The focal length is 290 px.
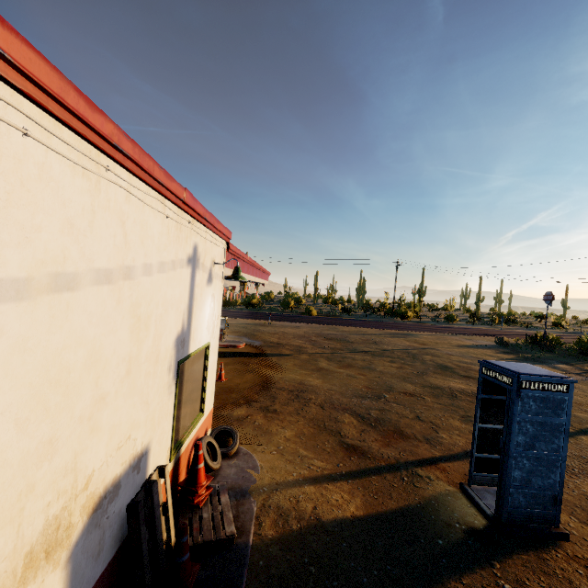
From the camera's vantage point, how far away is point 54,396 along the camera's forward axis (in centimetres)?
216

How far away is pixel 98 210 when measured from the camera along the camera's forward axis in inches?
96.6

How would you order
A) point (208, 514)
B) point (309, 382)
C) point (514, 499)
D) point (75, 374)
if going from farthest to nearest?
point (309, 382), point (514, 499), point (208, 514), point (75, 374)

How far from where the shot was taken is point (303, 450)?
7.01 meters

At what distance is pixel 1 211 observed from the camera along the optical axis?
1.65 m

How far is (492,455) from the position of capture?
594 cm

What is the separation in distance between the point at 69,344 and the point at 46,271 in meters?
0.61

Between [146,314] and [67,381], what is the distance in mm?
1242

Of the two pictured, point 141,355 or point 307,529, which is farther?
point 307,529

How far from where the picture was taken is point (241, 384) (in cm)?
1131

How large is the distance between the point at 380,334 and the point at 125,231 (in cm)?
2468

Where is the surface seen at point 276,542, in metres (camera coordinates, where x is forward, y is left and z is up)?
(4.44, 0.27, -3.75)

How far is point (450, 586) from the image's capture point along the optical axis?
13.1 feet

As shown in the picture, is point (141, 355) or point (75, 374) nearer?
point (75, 374)

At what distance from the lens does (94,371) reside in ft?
8.46

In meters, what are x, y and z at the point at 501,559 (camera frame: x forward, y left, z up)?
(4.46, -3.14, -4.02)

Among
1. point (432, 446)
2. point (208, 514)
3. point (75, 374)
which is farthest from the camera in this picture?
point (432, 446)

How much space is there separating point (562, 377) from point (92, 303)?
6868 millimetres

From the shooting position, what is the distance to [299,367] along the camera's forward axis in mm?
14406

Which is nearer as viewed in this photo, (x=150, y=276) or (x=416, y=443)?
(x=150, y=276)

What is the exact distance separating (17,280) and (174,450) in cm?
397

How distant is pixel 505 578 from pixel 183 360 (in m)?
5.65

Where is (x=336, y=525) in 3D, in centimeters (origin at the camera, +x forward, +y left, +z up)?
(477, -69, -377)
